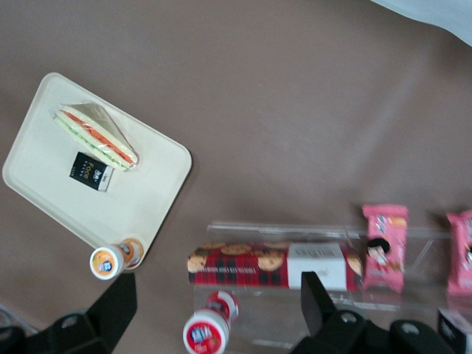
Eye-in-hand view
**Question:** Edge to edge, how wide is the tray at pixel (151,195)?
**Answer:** 26.8cm

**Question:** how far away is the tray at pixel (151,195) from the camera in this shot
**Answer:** 54.5cm

